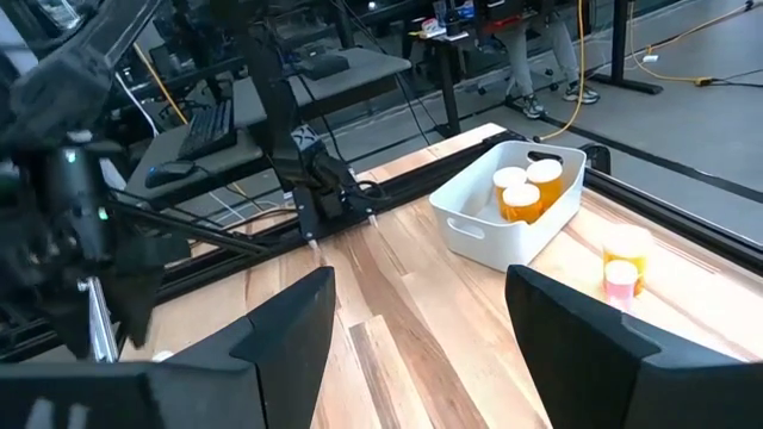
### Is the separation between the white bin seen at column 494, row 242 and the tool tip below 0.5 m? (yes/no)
yes

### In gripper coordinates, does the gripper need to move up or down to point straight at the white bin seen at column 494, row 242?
down

